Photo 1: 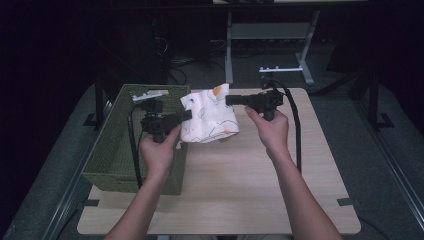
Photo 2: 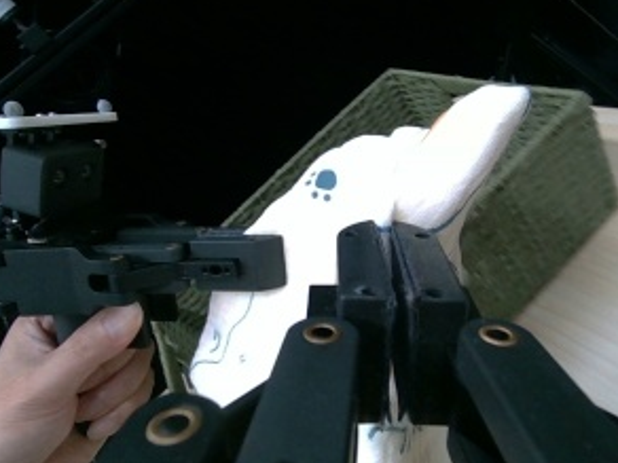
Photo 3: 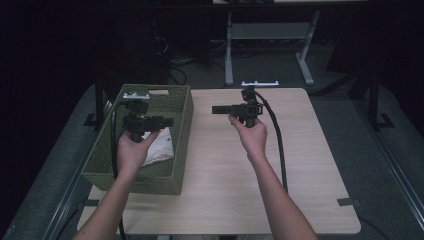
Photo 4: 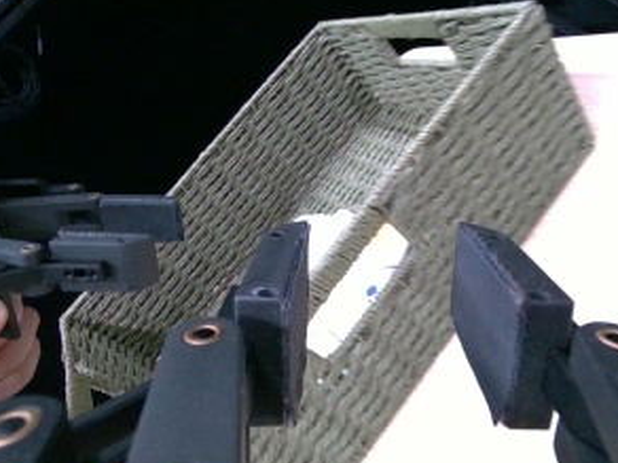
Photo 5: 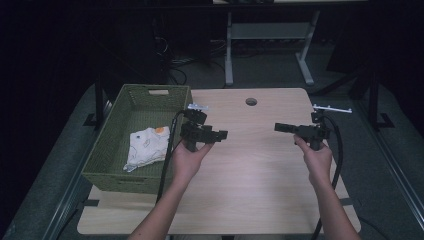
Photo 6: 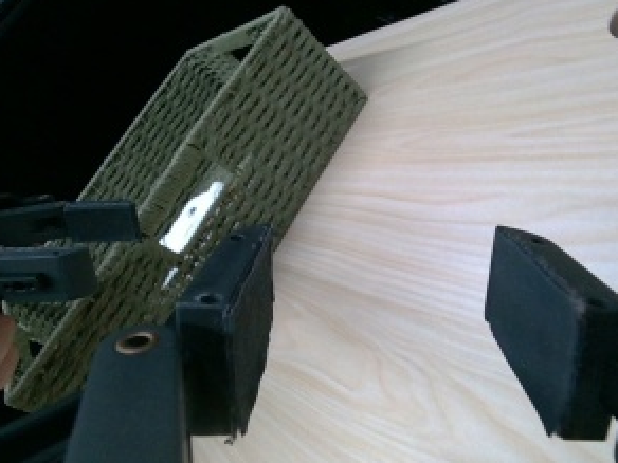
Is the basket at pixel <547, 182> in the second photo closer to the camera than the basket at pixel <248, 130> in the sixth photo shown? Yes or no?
Yes
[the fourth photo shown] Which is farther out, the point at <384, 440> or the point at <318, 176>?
point at <318, 176>
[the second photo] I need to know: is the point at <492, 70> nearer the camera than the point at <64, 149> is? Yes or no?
No
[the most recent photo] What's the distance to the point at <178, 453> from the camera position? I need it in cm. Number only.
5.0
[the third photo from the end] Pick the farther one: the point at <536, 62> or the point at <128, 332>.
point at <128, 332>
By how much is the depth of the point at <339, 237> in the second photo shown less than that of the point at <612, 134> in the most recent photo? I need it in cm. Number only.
13.7
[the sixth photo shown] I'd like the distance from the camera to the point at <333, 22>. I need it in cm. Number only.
141.7
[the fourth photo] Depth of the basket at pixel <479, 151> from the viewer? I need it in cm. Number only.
26.3
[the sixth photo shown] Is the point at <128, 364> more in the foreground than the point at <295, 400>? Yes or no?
Yes
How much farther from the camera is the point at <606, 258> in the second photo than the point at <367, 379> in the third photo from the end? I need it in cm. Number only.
8.1
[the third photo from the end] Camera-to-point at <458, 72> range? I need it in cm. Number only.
36.1
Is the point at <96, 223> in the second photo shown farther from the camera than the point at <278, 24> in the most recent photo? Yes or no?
No
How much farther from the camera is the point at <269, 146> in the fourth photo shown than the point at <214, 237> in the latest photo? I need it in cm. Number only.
7.8
